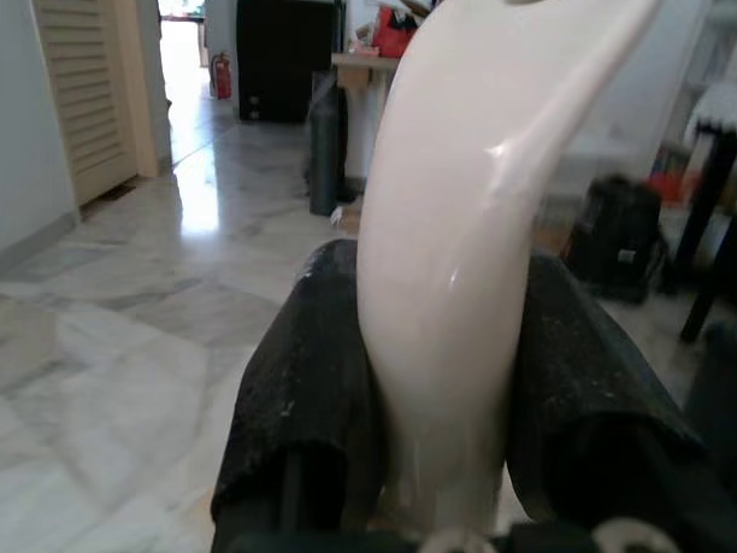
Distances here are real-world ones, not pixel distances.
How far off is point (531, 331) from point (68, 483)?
108.2 cm

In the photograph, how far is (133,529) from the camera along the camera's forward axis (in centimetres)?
84.2

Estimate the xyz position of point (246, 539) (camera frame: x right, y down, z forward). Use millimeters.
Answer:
(-21, 44, 82)

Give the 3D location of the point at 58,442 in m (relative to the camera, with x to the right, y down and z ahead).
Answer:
(-0.615, 0.330, 0.965)

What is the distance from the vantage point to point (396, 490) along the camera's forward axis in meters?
0.066

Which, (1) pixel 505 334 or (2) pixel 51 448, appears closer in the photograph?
(1) pixel 505 334

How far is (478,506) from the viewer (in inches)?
2.62

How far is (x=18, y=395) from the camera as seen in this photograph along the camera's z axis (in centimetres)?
106.6

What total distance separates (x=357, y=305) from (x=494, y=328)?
0.019m

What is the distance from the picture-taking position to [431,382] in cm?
6.1

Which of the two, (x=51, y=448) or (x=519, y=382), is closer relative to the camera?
(x=519, y=382)

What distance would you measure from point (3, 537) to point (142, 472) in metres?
0.217

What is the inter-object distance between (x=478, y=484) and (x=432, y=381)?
0.018 m

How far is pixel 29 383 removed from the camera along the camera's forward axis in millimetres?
1098

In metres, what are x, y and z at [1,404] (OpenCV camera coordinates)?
(-0.786, 0.273, 1.042)

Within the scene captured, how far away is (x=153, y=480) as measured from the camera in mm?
917

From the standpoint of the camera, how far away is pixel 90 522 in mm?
846

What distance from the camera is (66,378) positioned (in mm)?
1123

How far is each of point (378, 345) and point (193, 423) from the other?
1086mm

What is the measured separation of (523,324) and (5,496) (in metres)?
1.117
